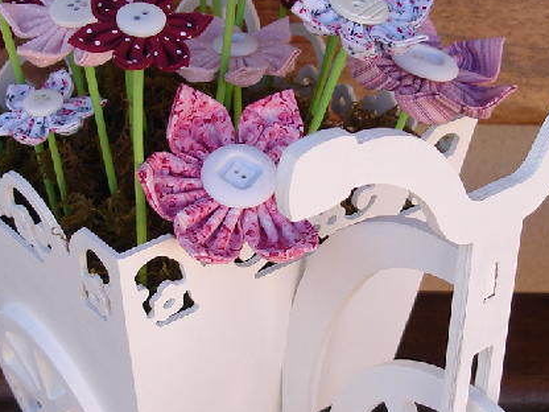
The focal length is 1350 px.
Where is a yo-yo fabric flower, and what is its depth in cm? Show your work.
Position in the image: (226, 178)
Edge pixels: (194, 89), (267, 260)
Size in the image = √((267 − 194)² + (260 − 89)²) = 186 px
True size ≈ 6.4 cm
Depth = focal length × true size ÷ size in the image = 1350 × 6.4 ÷ 186 = 46.5 cm
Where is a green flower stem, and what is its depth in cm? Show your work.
Position in the image: (137, 144)
Edge pixels: (133, 70), (141, 244)
Size in the image = √((141 − 133)² + (244 − 70)²) = 174 px
True size ≈ 5.8 cm
Depth = focal length × true size ÷ size in the image = 1350 × 5.8 ÷ 174 = 45.0 cm
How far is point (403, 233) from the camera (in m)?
0.46
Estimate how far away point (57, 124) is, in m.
0.47
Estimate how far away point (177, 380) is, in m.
0.50
